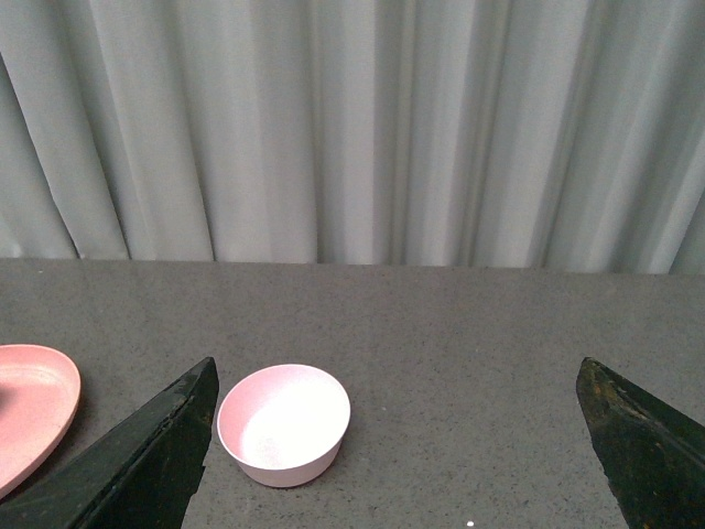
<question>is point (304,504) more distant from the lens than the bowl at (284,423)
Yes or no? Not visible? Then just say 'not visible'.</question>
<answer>No.</answer>
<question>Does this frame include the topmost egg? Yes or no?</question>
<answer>No.</answer>
